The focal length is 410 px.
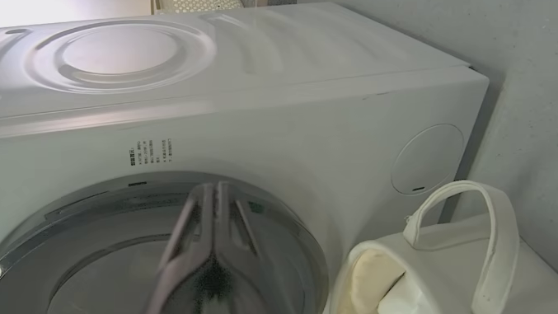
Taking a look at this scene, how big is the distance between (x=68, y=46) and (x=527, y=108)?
0.616 metres

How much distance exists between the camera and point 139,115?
1.346 ft

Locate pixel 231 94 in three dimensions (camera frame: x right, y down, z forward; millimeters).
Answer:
(-56, -73, 467)

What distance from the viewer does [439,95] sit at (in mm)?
527

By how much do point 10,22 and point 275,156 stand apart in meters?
1.073

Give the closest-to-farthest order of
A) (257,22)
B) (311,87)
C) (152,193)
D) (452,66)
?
(152,193) < (311,87) < (452,66) < (257,22)

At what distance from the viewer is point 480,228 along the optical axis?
0.542 metres

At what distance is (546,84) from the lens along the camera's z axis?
0.502 meters

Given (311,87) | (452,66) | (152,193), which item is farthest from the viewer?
(452,66)

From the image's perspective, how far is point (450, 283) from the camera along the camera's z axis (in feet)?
1.503

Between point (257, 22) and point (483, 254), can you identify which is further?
point (257, 22)

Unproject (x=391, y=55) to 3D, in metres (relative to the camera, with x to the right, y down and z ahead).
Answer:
(0.159, -0.145, 0.601)

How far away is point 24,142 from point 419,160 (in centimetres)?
48.2

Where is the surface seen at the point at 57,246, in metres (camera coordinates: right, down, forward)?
(-0.240, 0.098, 0.412)

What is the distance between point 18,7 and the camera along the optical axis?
1075mm

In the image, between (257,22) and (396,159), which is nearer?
(396,159)

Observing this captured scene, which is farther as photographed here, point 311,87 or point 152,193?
point 311,87

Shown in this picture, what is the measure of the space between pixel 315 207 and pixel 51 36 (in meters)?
0.480

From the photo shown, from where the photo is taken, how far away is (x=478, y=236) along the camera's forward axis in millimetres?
532

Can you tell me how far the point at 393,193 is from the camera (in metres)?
0.590

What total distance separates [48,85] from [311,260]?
398mm

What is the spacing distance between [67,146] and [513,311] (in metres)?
0.481

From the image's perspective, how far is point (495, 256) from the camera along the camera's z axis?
0.393 metres
